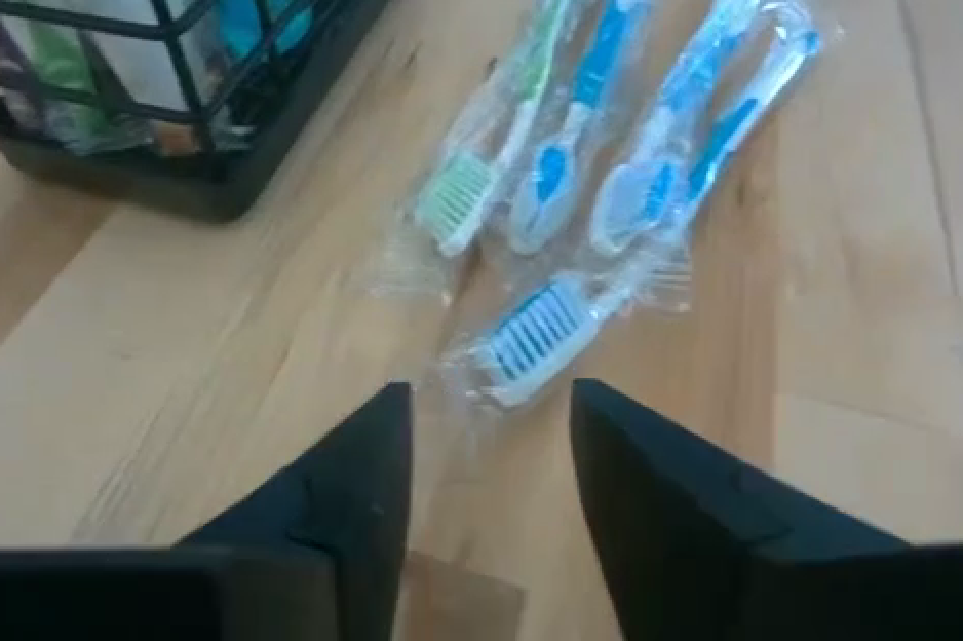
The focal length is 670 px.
* **L/R offset to the blue toothbrush at pixel column 545, row 202 (metres):** 0.017 right
* **range to the blue toothbrush at pixel column 545, row 202 (metres):** 0.167
